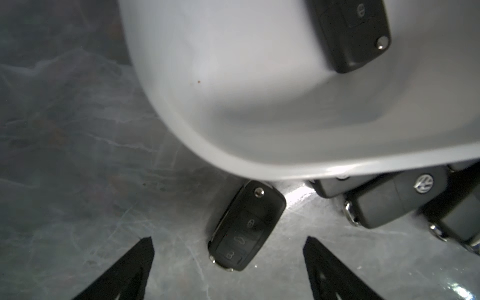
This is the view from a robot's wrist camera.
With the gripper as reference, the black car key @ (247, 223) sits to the right.
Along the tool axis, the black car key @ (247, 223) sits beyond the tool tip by 2.1 cm.
